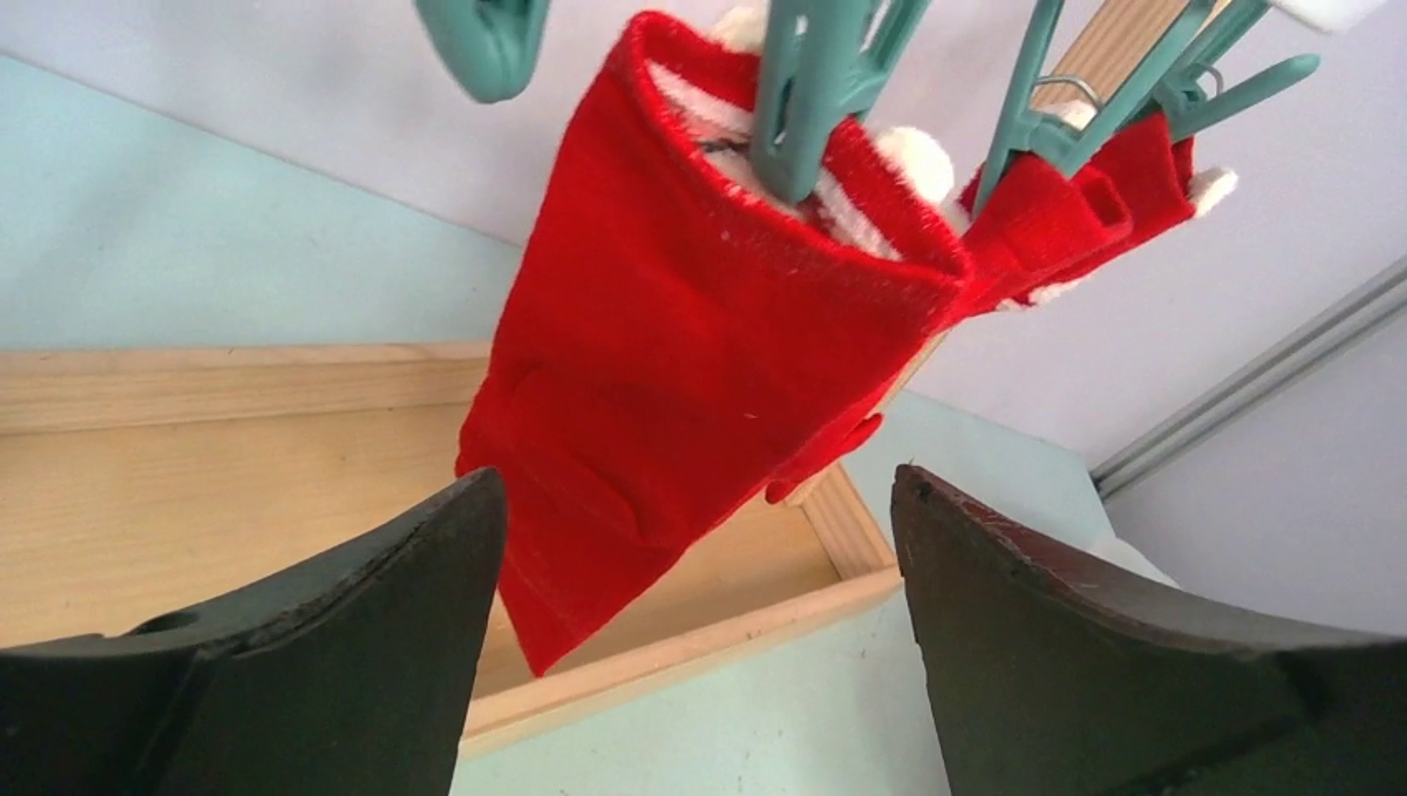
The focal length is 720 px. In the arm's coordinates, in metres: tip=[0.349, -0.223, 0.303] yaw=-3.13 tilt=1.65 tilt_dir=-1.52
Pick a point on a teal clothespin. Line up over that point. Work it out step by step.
Teal clothespin: at (823, 78)
Going straight down, the gripper lands at: (699, 485)
Error right in the image ≈ -0.015 m (as if seen from straight overhead; perspective puts the point's pixel right of the landing spot)
Error up in the image ≈ 0.026 m
Image right, in the arm's axes = (cos(yaw), sin(yaw)) = (cos(-3.13), sin(-3.13)) = (-1.000, -0.012)
Image up, in the arm's axes = (-sin(yaw), cos(yaw)) = (0.012, -1.000)
Move = error right × image right + error up × image up = -0.015 × (-1.000, -0.012) + 0.026 × (0.012, -1.000) = (0.015, -0.026) m
Goal = tip + move = (0.349, -0.223) + (0.015, -0.026) = (0.364, -0.249) m
Length of the move = √(0.015² + (-0.026)²) = 0.030 m
Lined up before moving (within 0.02 m)? 0.030 ≥ 0.02, so no
